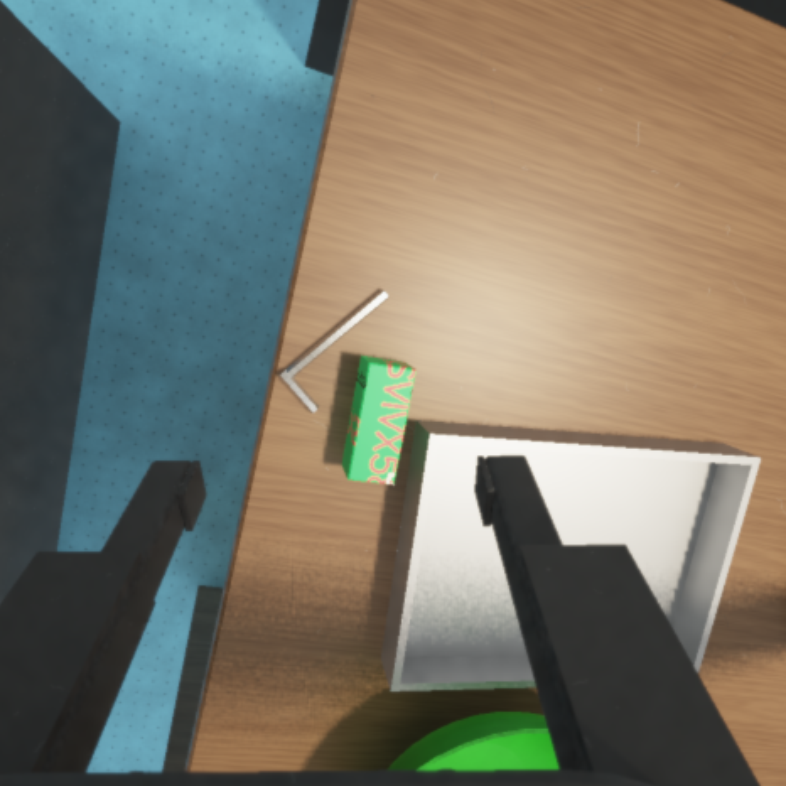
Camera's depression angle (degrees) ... 72
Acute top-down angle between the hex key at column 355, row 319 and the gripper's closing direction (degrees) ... 37
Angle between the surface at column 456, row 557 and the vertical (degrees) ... 90
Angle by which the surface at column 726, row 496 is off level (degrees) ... 90
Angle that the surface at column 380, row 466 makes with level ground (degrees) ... 0
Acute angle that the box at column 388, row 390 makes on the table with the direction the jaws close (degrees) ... 78
